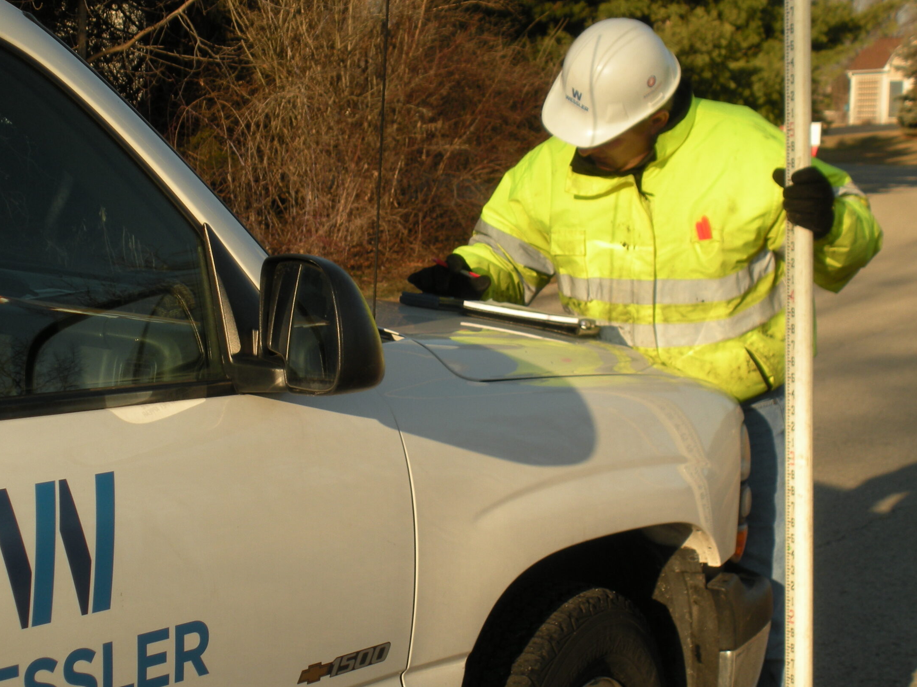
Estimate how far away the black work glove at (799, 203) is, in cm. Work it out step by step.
Edge pixels: (798, 170), (822, 238)
True size ≈ 13.4 cm
Apparent size = √((822 − 798)² + (238 − 170)²) = 72 px
Focal length ≈ 1950 px
Distance = focal length × true size / apparent size = 1950 × 13.4 / 72 = 362.9 cm
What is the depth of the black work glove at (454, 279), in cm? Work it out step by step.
Edge pixels: (411, 274), (489, 285)
True size ≈ 16.3 cm
Apparent size = √((489 − 411)² + (285 − 274)²) = 79 px
Distance = focal length × true size / apparent size = 1950 × 16.3 / 79 = 402.3 cm
